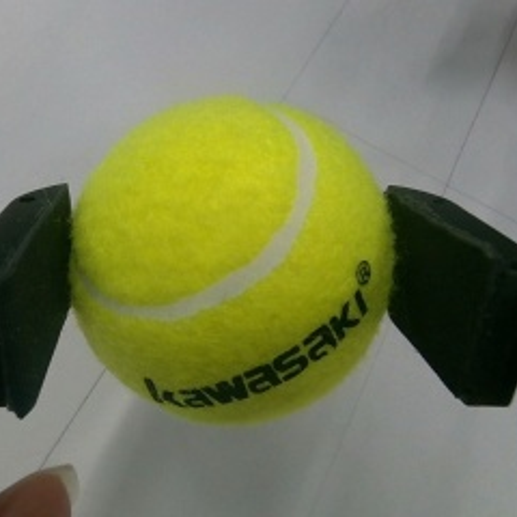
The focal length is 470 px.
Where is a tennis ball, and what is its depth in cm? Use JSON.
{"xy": [231, 263], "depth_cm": 6.3}
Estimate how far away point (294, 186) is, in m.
0.07
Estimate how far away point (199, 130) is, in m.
0.07
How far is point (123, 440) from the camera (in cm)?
17.0
